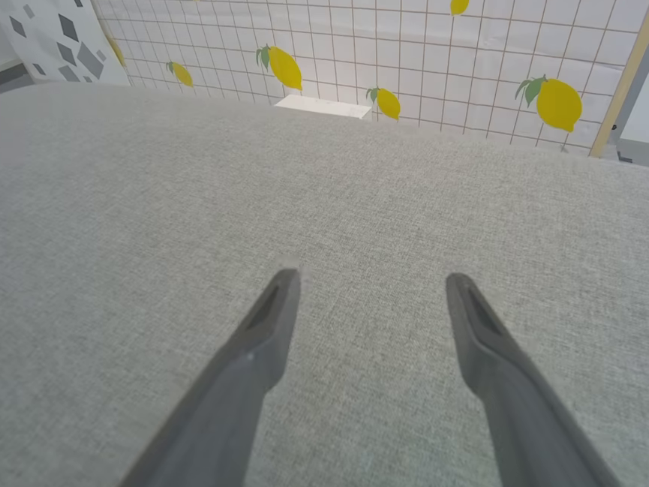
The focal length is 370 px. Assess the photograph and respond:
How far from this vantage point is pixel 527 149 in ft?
0.846

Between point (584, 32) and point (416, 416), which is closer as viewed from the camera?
point (416, 416)

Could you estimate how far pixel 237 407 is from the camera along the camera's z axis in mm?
70

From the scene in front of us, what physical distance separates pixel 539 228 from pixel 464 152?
0.305 ft

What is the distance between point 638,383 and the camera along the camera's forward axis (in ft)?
0.386

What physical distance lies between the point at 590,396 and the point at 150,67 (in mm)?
1247

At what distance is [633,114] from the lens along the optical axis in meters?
0.717

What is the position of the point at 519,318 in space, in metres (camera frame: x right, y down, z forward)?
(0.079, 0.030, 0.143)

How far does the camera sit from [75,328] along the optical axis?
0.537 feet

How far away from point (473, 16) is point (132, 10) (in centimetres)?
84.9

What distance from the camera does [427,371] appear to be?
131 millimetres

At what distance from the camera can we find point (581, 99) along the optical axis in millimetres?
607

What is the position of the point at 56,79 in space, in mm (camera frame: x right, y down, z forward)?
(-931, -574, 1357)

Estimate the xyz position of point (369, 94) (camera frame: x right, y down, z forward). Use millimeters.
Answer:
(100, -326, 805)

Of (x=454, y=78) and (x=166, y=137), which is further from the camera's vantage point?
(x=454, y=78)

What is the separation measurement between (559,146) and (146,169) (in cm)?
71.9

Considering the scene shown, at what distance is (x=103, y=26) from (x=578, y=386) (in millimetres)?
1340

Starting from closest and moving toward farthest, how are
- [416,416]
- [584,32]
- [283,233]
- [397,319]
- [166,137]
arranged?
[416,416], [397,319], [283,233], [166,137], [584,32]

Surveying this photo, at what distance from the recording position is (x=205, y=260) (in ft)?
0.607

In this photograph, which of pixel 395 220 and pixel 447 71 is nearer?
pixel 395 220

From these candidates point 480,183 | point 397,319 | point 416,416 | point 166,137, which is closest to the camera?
point 416,416

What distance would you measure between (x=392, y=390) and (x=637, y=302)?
112 millimetres

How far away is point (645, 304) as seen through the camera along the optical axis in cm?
14.2
